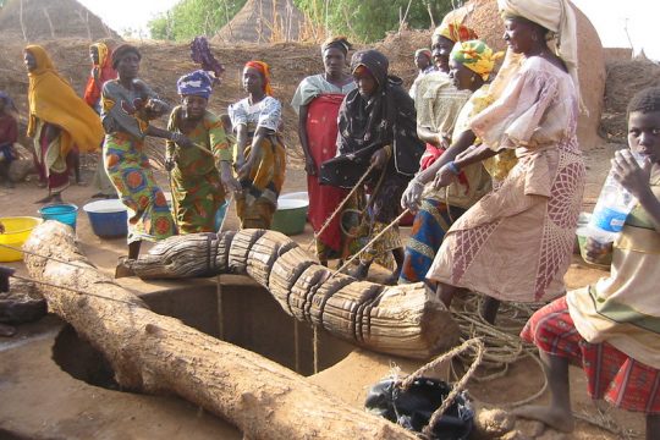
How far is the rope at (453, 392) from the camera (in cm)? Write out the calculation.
Endpoints: (484, 347), (421, 436)
Real size ~ 35.8 cm
Size in the image = sqrt((484 - 421)**2 + (436 - 347)**2) = 109 px
Focal length ~ 620 px
Distance from the camera = focal length * real size / size in the image = 620 * 35.8 / 109 = 203.6 cm
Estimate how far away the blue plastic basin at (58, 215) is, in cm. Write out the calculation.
Endpoints: (39, 209), (76, 222)
Real size ~ 35.7 cm
Size in the image = sqrt((76 - 39)**2 + (222 - 209)**2) = 39 px
Distance from the camera = focal length * real size / size in the image = 620 * 35.7 / 39 = 567.5 cm
